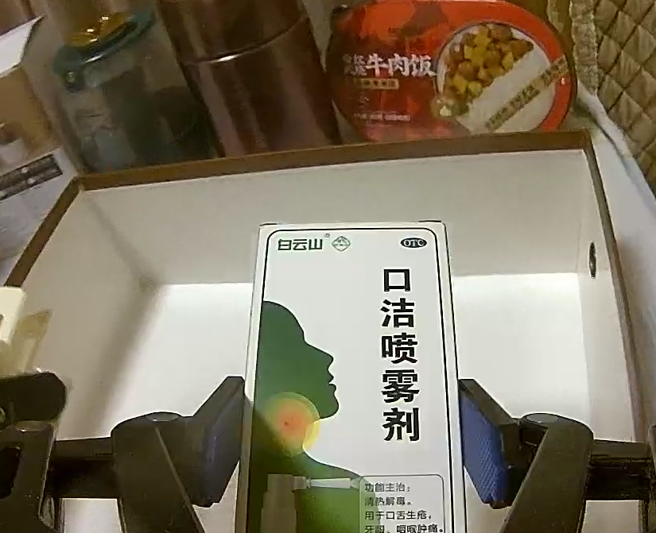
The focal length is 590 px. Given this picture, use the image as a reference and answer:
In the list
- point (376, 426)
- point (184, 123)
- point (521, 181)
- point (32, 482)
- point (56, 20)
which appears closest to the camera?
point (32, 482)

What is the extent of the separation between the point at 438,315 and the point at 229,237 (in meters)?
0.291

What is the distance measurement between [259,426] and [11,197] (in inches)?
19.09

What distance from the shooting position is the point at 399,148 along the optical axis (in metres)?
0.327

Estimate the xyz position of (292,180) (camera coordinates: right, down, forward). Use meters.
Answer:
(-0.022, -0.051, 0.355)

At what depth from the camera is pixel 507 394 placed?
1.083ft

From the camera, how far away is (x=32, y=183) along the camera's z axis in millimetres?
499

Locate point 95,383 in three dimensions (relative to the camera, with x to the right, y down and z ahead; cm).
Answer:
(-16.8, 8.5, 40.2)

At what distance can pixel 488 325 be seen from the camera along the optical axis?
365mm

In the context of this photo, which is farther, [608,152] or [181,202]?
[608,152]

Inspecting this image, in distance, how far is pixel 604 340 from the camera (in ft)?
0.873

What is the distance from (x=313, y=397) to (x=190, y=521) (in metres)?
0.057

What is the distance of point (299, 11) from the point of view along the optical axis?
0.426 metres

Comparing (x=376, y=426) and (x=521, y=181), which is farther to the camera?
(x=521, y=181)

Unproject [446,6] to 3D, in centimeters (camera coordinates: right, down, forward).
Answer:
(8.9, -19.8, 41.8)

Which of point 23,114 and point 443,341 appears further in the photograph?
point 23,114

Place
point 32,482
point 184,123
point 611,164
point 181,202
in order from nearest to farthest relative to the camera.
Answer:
1. point 32,482
2. point 181,202
3. point 611,164
4. point 184,123

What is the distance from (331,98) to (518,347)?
0.905ft

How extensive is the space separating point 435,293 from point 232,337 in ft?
0.977

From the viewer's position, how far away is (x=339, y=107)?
508 millimetres

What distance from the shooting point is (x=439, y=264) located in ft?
0.444

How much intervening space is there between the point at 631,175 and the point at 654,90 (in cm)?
13.4

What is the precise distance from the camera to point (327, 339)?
12.9 centimetres
